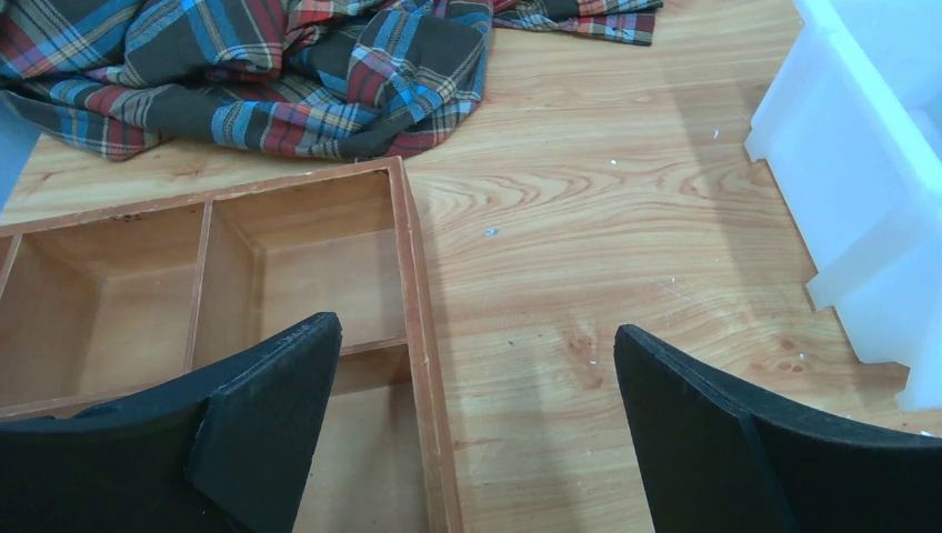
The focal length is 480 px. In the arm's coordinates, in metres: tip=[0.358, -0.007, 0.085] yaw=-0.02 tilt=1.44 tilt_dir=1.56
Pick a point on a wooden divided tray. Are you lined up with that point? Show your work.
Wooden divided tray: at (148, 285)
Where the gripper would land if it went straight down: (492, 401)
Gap right in the image ≈ -0.177 m
Gap up in the image ≈ 0.056 m
Image right, in the arm's axes = (cos(yaw), sin(yaw)) = (cos(-0.02), sin(-0.02)) = (1.000, -0.020)
Image up, in the arm's axes = (-sin(yaw), cos(yaw)) = (0.020, 1.000)
Move = gap right × image right + gap up × image up = -0.177 × (1.000, -0.020) + 0.056 × (0.020, 1.000) = (-0.176, 0.060) m
Target = tip + move = (0.358, -0.007) + (-0.176, 0.060) = (0.182, 0.053) m
Length of the move = √((-0.176)² + 0.060²) = 0.186 m
Lined up (within 0.02 m)? 0.186 ≥ 0.02, so no
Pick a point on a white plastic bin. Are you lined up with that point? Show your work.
White plastic bin: at (845, 136)
Where the gripper would land if it went straight down: (492, 401)
Gap right in the image ≈ 0.151 m
Gap up in the image ≈ 0.092 m
Image right, in the arm's axes = (cos(yaw), sin(yaw)) = (cos(-0.02), sin(-0.02)) = (1.000, -0.020)
Image up, in the arm's axes = (-sin(yaw), cos(yaw)) = (0.020, 1.000)
Move = gap right × image right + gap up × image up = 0.151 × (1.000, -0.020) + 0.092 × (0.020, 1.000) = (0.153, 0.089) m
Target = tip + move = (0.358, -0.007) + (0.153, 0.089) = (0.511, 0.082) m
Length of the move = √(0.153² + 0.089²) = 0.177 m
Lined up (within 0.02 m)? 0.177 ≥ 0.02, so no
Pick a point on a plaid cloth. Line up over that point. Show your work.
Plaid cloth: at (322, 78)
Where the gripper would land if it went straight down: (492, 401)
Gap right in the image ≈ -0.104 m
Gap up in the image ≈ 0.191 m
Image right, in the arm's axes = (cos(yaw), sin(yaw)) = (cos(-0.02), sin(-0.02)) = (1.000, -0.020)
Image up, in the arm's axes = (-sin(yaw), cos(yaw)) = (0.020, 1.000)
Move = gap right × image right + gap up × image up = -0.104 × (1.000, -0.020) + 0.191 × (0.020, 1.000) = (-0.100, 0.193) m
Target = tip + move = (0.358, -0.007) + (-0.100, 0.193) = (0.258, 0.186) m
Length of the move = √((-0.100)² + 0.193²) = 0.217 m
Lined up before moving (within 0.02 m)? 0.217 ≥ 0.02, so no
